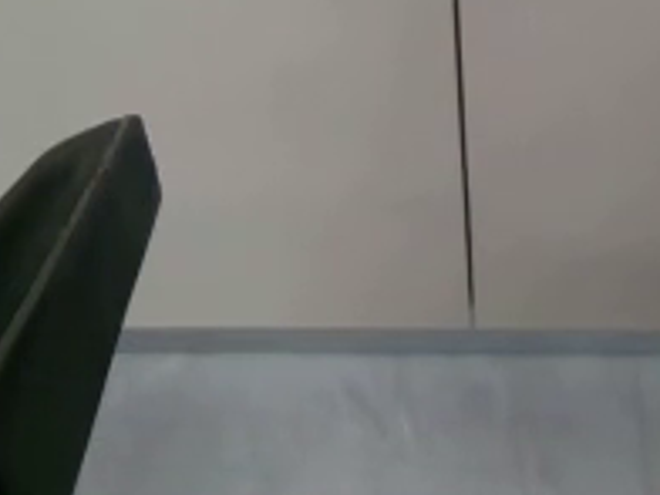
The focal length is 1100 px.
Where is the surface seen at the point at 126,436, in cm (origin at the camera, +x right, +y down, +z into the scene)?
(-15.6, 14.8, 91.0)

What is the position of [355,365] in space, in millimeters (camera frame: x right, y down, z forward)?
(26, 97, 923)

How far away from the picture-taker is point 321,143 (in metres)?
0.617

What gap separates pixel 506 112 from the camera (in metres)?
0.581

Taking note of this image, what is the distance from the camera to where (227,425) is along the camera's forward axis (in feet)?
2.968

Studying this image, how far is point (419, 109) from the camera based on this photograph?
1.923 feet

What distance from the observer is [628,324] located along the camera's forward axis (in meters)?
0.745

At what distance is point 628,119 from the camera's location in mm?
576

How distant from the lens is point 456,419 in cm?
87.7

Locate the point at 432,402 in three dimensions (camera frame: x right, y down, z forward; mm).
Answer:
(87, 124, 890)

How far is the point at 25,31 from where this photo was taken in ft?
1.871

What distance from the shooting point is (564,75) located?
555 mm
